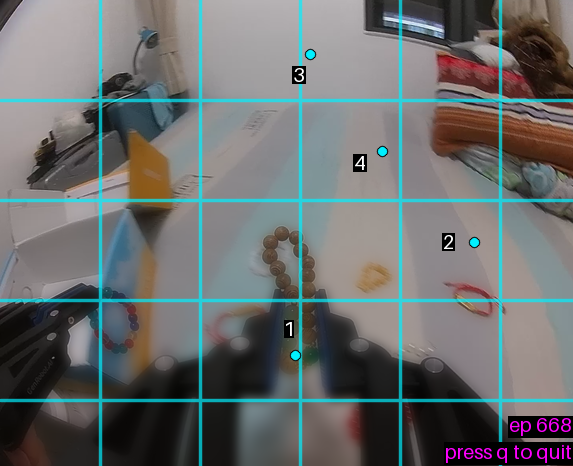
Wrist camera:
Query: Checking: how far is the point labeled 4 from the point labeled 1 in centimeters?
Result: 75.1 centimetres
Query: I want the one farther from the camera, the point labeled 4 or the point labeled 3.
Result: the point labeled 3
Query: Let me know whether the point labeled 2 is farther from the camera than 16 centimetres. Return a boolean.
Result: true
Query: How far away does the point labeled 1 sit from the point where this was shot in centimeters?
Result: 9.9 centimetres
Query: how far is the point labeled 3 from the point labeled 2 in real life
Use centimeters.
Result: 105.5 centimetres
